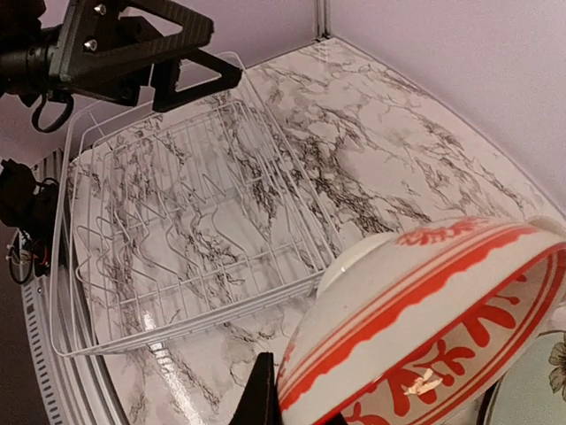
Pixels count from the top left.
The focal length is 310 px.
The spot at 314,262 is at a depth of 15 inches.
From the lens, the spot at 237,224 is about 16 inches away.
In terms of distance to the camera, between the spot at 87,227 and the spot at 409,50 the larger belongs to the spot at 409,50.
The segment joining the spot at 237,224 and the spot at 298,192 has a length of 4 inches.
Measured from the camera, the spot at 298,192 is 17 inches away.
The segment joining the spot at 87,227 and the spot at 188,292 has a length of 9 inches.
